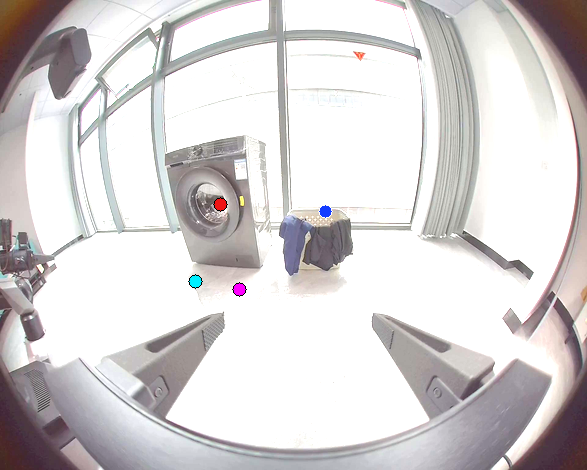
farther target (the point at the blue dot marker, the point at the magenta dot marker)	the point at the blue dot marker
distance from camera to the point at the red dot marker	97.2 centimeters
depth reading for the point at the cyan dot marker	94.6 centimeters
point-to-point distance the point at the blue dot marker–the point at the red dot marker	71.7 centimeters
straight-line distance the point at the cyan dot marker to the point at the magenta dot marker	34.4 centimeters
